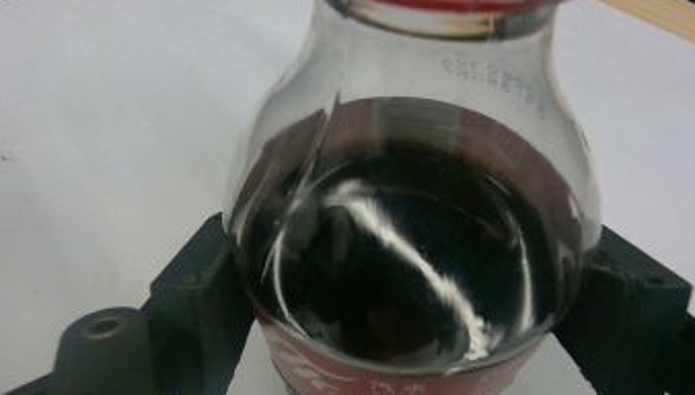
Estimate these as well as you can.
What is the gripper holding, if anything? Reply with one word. Bottle
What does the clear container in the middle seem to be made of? Clear plastic
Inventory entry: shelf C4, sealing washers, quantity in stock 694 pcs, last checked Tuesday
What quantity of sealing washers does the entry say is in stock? 694 pcs
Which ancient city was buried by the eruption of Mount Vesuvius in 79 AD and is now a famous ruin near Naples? Pompeii was buried by that eruption and is now a famous ruin.
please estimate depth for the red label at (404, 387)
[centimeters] 6.6
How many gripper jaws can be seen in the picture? Two jaws
